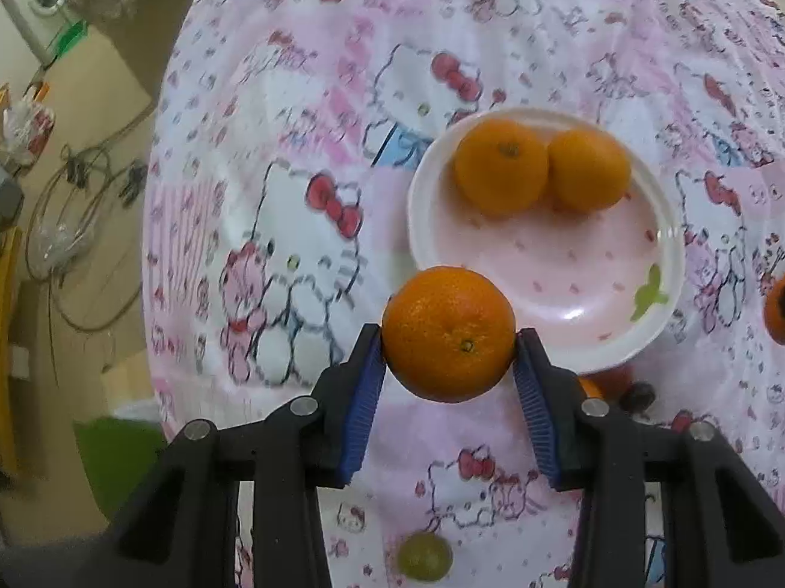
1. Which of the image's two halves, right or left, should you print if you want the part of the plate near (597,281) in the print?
Right.
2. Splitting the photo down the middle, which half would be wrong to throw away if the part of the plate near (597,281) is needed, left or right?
Right.
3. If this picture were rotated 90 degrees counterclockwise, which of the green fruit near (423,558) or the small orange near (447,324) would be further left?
The small orange.
